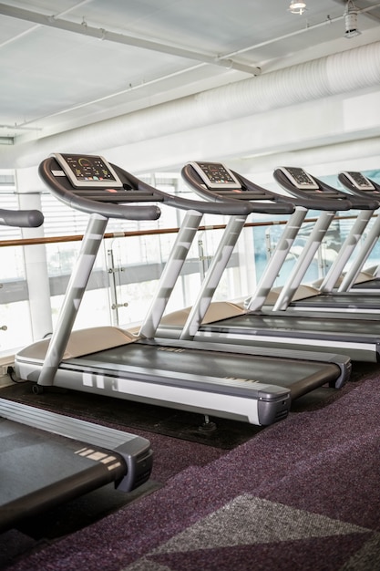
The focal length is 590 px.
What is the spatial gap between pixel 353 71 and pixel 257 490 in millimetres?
5049

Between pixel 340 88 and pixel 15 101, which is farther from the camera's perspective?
pixel 15 101

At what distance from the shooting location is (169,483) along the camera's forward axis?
2467 mm

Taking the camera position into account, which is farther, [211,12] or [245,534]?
[211,12]

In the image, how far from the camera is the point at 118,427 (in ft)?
10.5

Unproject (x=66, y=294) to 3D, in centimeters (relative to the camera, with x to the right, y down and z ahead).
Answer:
(-75, 5, 361)

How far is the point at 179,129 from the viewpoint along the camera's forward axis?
835 centimetres

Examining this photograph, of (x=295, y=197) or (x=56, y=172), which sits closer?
(x=56, y=172)

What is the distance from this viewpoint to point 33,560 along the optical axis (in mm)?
1918

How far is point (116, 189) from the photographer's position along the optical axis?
12.4ft

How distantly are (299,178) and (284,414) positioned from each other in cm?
289

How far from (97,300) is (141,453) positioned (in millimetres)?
3004

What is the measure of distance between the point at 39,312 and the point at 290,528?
299cm

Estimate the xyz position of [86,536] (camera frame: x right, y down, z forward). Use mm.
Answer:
(-362, 874, 2062)

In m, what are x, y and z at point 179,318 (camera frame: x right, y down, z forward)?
(-0.09, 0.28, 5.06)

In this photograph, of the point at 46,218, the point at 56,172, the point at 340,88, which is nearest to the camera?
the point at 56,172

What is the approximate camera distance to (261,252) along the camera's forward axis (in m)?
7.18

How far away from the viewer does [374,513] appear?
2107mm

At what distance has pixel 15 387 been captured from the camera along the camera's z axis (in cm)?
416

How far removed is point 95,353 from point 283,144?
19.3ft

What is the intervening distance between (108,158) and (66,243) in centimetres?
652

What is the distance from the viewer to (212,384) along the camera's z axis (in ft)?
9.95

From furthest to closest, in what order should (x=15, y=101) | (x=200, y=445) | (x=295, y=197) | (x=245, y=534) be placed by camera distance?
(x=15, y=101) > (x=295, y=197) > (x=200, y=445) > (x=245, y=534)
